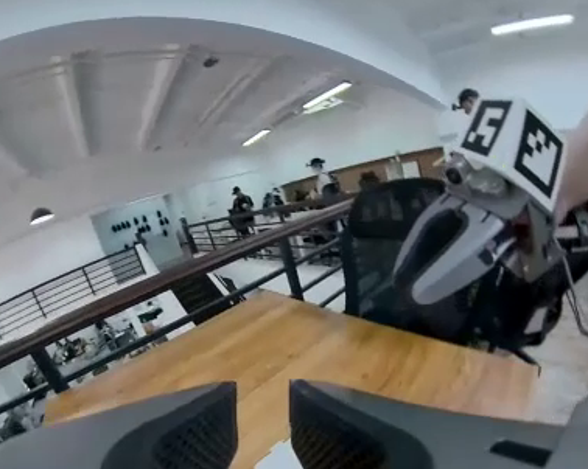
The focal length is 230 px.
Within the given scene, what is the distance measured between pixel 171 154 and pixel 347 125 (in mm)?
4927

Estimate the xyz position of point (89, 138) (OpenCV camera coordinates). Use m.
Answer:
(-4.591, -2.435, 4.136)

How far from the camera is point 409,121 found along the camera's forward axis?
16.622 feet

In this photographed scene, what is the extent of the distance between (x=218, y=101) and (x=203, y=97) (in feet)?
1.225

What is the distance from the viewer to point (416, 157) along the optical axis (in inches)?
206.57

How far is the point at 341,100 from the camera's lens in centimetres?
518.9

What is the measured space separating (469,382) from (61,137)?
6454 millimetres

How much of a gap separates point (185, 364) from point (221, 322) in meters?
0.245

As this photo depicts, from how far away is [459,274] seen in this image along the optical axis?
172 millimetres

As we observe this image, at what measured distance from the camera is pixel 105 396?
1.511 feet

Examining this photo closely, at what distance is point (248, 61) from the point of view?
3.922 m

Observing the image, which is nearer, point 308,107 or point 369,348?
point 369,348

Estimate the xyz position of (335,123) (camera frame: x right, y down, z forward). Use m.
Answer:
(1.151, -3.044, 6.260)

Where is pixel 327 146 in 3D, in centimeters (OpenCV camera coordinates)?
(97.7, -253.0, 669.0)

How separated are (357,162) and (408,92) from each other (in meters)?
3.289

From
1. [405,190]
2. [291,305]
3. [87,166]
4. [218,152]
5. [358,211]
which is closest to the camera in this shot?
[405,190]

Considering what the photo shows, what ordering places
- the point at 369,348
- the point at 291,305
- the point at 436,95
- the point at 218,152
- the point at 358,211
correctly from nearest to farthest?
the point at 369,348, the point at 358,211, the point at 291,305, the point at 436,95, the point at 218,152

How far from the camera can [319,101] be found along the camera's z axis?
5153 mm

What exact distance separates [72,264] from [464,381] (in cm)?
742.8

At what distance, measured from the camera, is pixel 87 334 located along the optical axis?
4.769 m

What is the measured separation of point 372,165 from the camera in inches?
238.11

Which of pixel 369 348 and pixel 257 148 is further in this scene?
pixel 257 148

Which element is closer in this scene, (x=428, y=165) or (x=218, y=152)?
(x=428, y=165)
